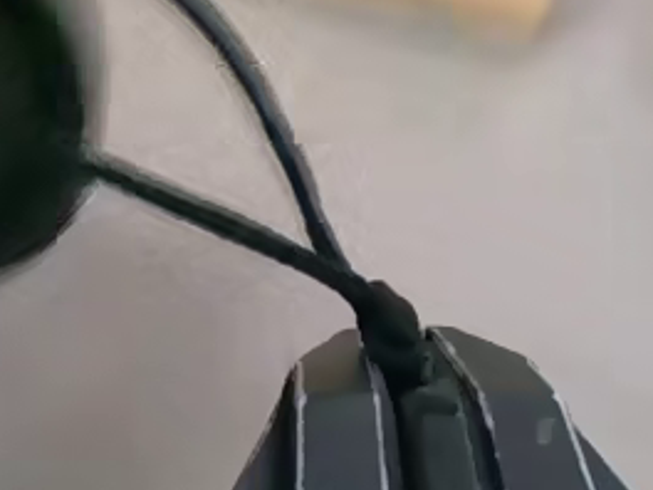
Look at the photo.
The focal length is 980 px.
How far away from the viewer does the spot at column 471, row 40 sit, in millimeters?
352
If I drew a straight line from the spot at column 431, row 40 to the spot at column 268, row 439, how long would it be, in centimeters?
29.6
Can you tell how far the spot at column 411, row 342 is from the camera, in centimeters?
8.7
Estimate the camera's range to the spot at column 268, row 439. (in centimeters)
7.6
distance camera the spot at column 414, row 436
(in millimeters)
76
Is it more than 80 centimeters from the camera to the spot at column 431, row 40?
No
